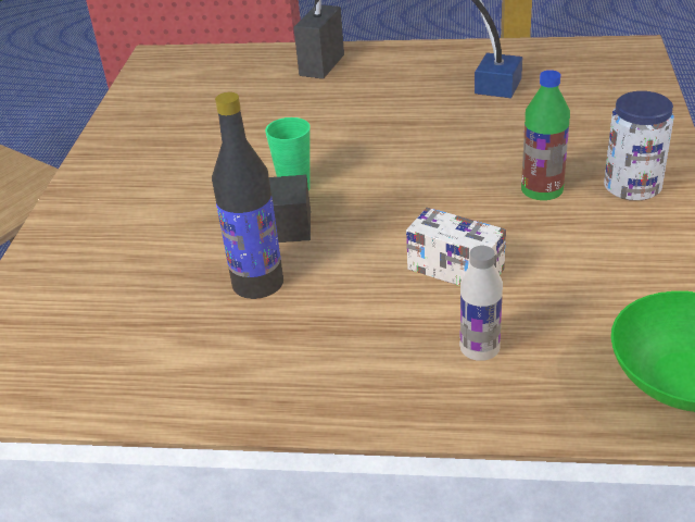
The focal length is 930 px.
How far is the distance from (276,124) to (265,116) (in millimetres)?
251

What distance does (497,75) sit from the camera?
67.32 inches

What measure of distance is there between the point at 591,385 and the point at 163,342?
56.7cm

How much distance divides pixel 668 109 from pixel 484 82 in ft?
1.43

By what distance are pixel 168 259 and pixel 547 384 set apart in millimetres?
602

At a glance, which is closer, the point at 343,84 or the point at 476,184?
the point at 476,184

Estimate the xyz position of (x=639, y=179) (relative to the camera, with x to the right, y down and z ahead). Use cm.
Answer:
(44.5, -12.3, 141.7)

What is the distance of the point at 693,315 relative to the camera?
1190mm

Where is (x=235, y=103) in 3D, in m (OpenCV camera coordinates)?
(-0.141, -0.197, 1.164)

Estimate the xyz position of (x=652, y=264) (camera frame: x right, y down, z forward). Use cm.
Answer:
(43.4, 0.5, 132.4)

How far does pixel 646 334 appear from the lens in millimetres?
1186

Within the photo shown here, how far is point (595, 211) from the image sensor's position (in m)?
1.43

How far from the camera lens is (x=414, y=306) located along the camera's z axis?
4.231 feet

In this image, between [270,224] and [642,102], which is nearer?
[270,224]

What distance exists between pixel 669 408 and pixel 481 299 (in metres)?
0.26

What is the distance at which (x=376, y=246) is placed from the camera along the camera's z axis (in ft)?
4.60

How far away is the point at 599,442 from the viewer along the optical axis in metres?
1.08

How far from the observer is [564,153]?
4.679ft

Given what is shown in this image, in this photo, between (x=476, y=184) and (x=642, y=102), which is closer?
(x=642, y=102)

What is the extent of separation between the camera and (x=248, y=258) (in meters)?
1.28

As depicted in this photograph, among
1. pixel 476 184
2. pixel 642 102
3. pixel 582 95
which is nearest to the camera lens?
pixel 642 102

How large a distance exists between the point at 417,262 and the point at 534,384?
0.879ft

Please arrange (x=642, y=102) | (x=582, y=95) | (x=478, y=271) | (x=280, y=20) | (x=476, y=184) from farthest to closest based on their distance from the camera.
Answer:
(x=280, y=20), (x=582, y=95), (x=476, y=184), (x=642, y=102), (x=478, y=271)
